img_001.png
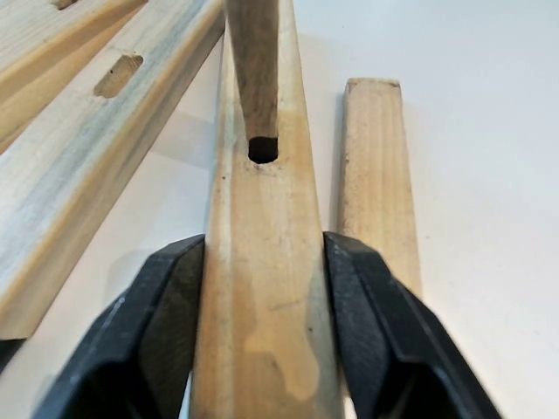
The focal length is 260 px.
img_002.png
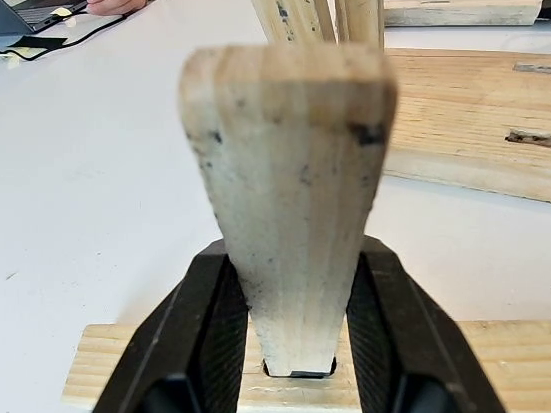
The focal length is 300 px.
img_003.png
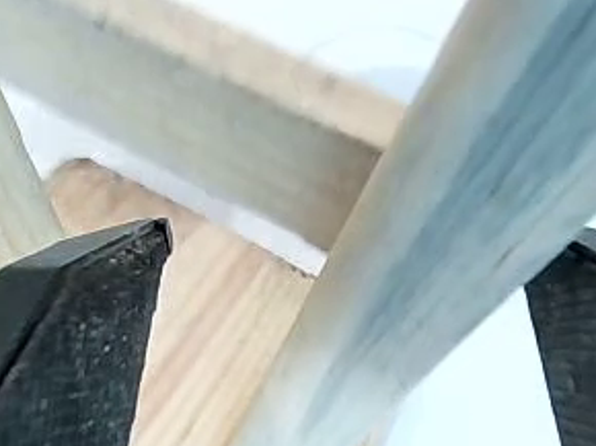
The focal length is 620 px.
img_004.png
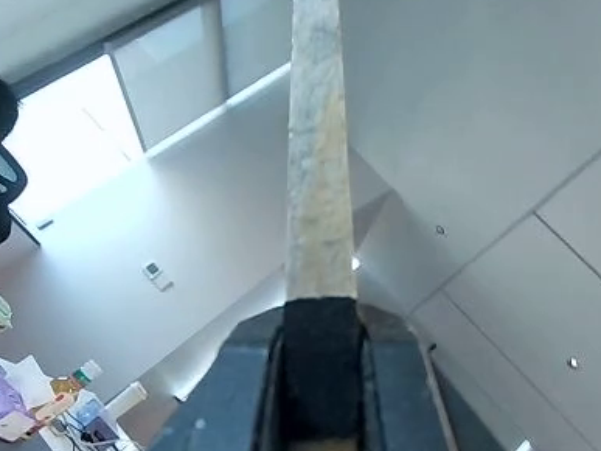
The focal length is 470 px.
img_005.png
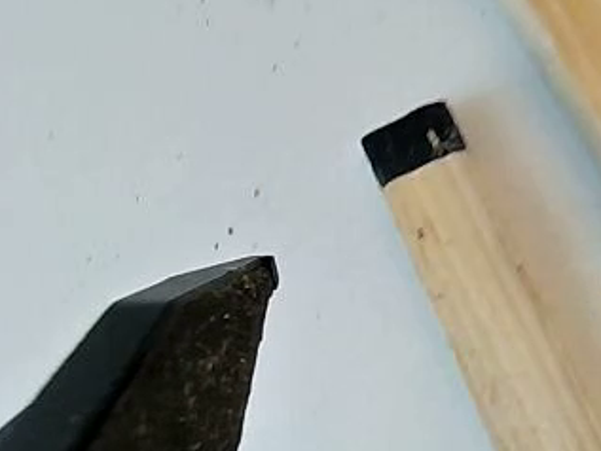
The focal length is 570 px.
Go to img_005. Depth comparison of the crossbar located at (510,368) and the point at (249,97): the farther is the point at (249,97).
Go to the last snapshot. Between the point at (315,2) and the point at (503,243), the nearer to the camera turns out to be the point at (503,243).
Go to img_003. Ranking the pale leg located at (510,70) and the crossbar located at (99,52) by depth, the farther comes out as the crossbar.
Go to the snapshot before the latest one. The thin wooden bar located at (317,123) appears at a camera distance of 11.0 centimetres.
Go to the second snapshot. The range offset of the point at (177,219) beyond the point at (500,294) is 6.4 centimetres.
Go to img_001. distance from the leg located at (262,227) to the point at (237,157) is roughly 3.2 centimetres
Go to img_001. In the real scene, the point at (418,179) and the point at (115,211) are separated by 13.2 centimetres, point to point.
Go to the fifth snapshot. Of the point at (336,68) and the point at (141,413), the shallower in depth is the point at (141,413).
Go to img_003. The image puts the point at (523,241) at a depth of 7.1 centimetres.
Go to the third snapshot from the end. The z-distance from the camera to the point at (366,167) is 7.3 centimetres.
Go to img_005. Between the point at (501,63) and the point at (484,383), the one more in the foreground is the point at (484,383).
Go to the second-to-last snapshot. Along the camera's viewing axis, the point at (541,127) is 189.6 centimetres out.
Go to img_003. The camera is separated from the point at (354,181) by 7.7 centimetres.
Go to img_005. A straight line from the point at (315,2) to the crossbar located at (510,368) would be 12.3 centimetres long.
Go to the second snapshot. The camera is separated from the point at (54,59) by 40.0 centimetres.
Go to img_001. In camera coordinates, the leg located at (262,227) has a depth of 9.2 centimetres.
